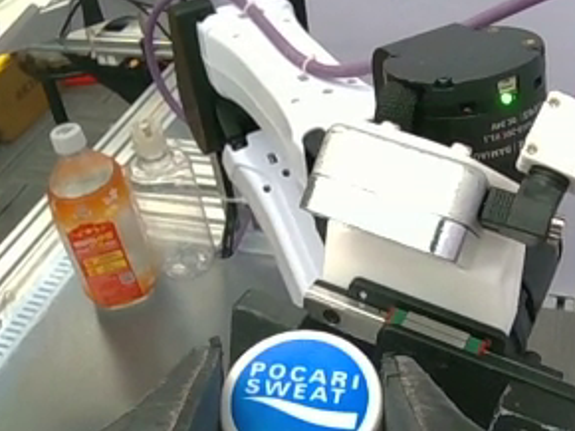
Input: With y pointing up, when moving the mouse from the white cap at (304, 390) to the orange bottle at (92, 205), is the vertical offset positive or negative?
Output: positive
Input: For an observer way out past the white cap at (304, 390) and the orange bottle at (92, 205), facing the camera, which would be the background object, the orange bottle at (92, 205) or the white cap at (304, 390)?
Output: the white cap
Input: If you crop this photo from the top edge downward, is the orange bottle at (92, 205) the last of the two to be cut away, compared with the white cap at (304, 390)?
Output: no
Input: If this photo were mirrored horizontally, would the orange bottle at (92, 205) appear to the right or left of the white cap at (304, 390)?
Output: right
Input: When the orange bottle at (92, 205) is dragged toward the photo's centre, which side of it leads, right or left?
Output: right
